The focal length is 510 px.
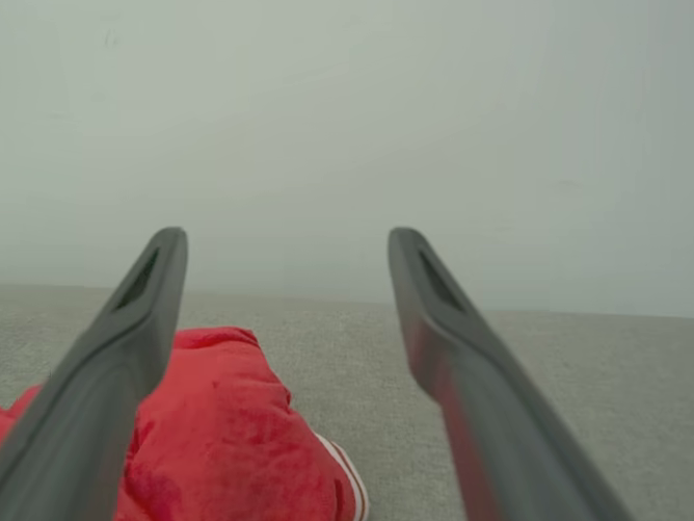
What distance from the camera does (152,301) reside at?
85 mm

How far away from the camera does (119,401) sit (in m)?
0.075

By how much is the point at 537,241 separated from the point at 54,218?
64.9 centimetres

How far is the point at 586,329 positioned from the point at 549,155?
8.88 inches

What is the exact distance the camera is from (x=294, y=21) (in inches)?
21.69

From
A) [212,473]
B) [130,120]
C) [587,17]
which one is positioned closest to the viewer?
[212,473]

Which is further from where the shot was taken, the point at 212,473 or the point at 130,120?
the point at 130,120

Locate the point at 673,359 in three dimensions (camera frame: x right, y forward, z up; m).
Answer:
(0.244, 0.414, -0.073)

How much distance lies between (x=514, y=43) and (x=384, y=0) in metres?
0.146

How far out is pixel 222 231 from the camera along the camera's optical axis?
66.4cm

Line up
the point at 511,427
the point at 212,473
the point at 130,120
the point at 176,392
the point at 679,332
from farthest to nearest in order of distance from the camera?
1. the point at 130,120
2. the point at 679,332
3. the point at 176,392
4. the point at 212,473
5. the point at 511,427

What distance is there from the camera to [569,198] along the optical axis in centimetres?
61.2

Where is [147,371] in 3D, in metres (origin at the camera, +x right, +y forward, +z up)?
(-0.034, 0.083, -0.019)

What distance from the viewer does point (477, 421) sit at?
0.073m

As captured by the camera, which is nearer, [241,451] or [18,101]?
[241,451]

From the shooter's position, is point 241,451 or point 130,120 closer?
point 241,451

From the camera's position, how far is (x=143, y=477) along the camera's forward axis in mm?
194

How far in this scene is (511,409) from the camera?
2.84 inches

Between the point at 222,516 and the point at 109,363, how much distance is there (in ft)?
0.468

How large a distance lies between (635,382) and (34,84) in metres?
0.719

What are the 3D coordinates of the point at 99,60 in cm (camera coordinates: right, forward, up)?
(-31.1, 58.3, 25.1)

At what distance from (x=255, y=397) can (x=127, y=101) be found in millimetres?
513

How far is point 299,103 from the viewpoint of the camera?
0.588 m
